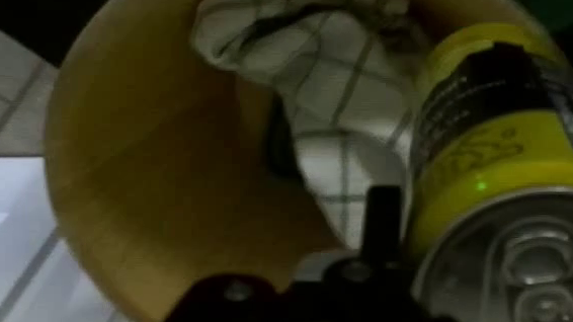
### How far is the can at (538, 127) away from the spot at pixel (116, 266)? I need it in cm.
About 37.2 cm.

### How far away from the viewer does the spot at pixel (245, 143) sit? I need it in cm.
About 56.7 cm.

### What's the camera's distance to the can at (538, 127)? I need it in cm.
About 15.3 cm.

### Quick one: depth of the spot at pixel (41, 95)? I need it in cm.
About 149.4 cm.

### What's the additional depth of the spot at pixel (116, 266) compared with the spot at pixel (143, 8)? I need it in cm.
About 10.4 cm.

### How far is the spot at pixel (202, 259) from where the picture was taken? I need it in cm.
About 52.5 cm.

### Please report the distance between the lens and the spot at pixel (353, 116). I need it in cm.
About 40.3 cm.

### Tell me the distance from the viewpoint to the spot at pixel (93, 83). I need it in cm.
About 41.0 cm.

